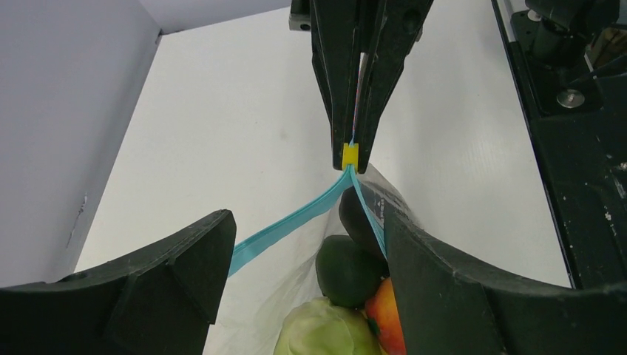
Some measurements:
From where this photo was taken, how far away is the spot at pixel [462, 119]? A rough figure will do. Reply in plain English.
The depth of the spot at pixel [462, 119] is 0.46m.
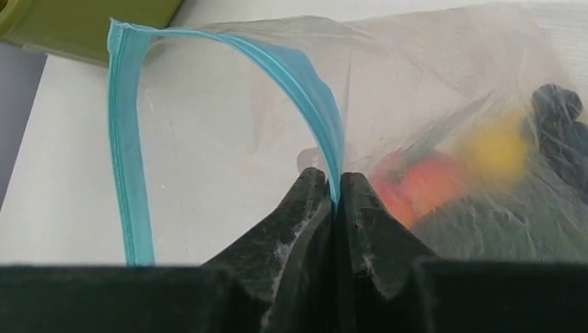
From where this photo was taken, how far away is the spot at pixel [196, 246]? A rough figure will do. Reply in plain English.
The depth of the spot at pixel [196, 246] is 0.50m.
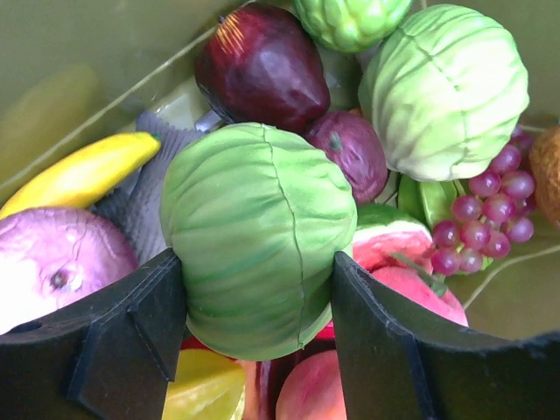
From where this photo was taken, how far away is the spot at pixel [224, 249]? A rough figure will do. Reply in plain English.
The depth of the spot at pixel [224, 249] is 0.12m.
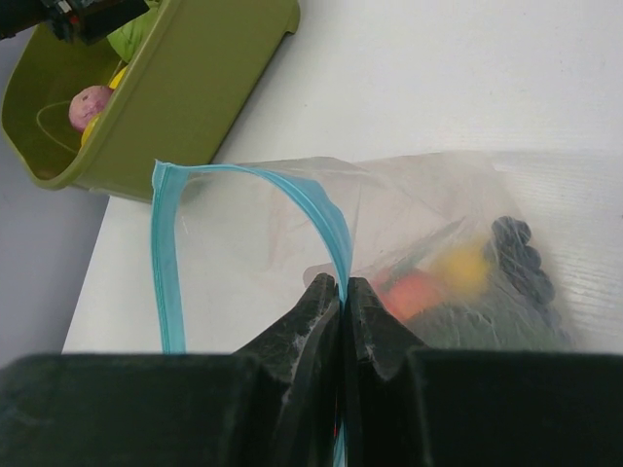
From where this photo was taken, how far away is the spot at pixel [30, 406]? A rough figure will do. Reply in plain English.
The depth of the spot at pixel [30, 406] is 0.03m.
